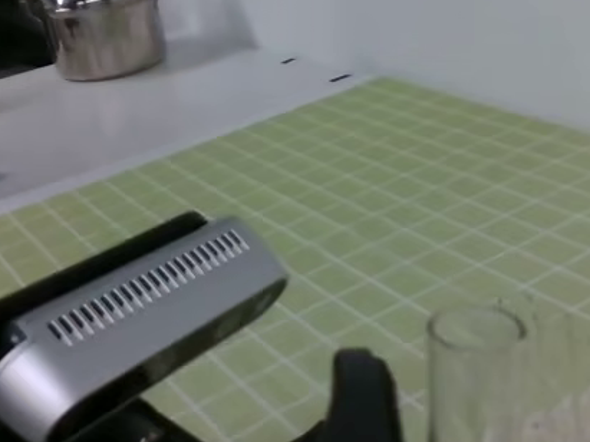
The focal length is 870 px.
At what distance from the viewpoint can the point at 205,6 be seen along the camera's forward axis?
1511mm

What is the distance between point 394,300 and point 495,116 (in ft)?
1.316

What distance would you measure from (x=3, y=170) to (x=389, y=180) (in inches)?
18.49

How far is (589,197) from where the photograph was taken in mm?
815

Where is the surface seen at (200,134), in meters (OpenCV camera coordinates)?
(-0.117, -0.108, 1.077)

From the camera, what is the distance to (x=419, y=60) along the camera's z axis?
1120mm

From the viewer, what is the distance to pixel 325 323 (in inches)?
26.40

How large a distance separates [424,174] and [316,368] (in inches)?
13.28

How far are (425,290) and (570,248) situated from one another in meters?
0.132

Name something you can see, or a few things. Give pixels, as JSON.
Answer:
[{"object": "test tube", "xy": [475, 434]}]

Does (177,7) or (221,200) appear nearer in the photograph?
(221,200)

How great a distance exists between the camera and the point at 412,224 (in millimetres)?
803

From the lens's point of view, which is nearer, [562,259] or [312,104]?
[562,259]

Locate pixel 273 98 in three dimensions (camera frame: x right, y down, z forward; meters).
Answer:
(-0.029, -0.164, 1.164)

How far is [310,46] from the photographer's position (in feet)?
4.269

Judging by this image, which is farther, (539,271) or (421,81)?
(421,81)

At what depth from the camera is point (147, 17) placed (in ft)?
4.435

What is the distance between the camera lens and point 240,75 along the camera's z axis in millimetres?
1274
